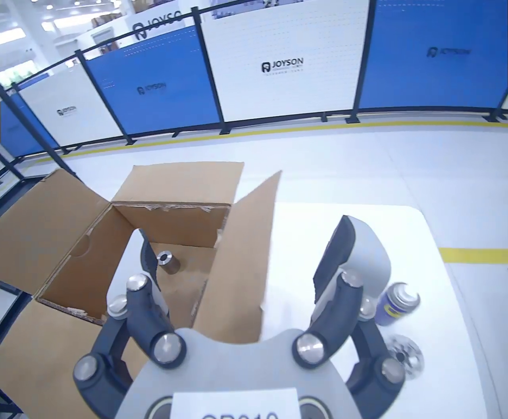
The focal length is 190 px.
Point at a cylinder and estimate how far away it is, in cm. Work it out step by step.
Position in the image: (169, 262)
Endpoints: (159, 253), (177, 271)
Size in pixels = √((177 − 159)² + (271 − 253)²) = 25 px
Physical size ≈ 6.0 cm
Distance from the camera = focal length × physical size / size in pixels = 190 × 6.0 / 25 = 45.6 cm
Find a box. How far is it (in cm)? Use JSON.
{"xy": [59, 221], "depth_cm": 35.2}
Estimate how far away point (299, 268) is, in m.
0.415
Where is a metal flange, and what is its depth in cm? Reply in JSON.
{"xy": [405, 353], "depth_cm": 25.2}
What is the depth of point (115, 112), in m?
2.447
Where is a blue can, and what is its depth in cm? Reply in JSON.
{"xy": [393, 306], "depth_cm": 27.4}
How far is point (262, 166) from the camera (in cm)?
179.9
